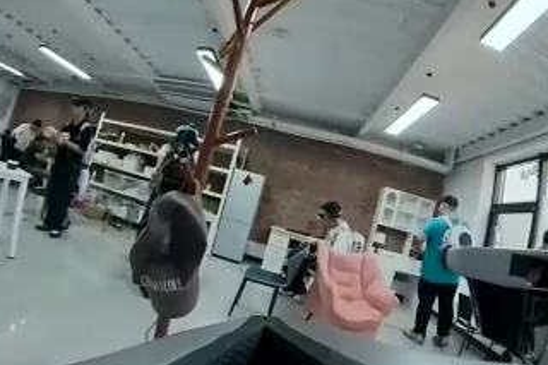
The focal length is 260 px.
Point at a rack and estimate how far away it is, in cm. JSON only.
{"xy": [235, 74], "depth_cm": 56.8}
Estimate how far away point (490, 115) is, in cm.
271.4
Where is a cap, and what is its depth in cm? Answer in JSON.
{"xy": [168, 254], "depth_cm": 46.4}
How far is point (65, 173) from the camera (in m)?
2.73
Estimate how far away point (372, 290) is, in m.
2.06
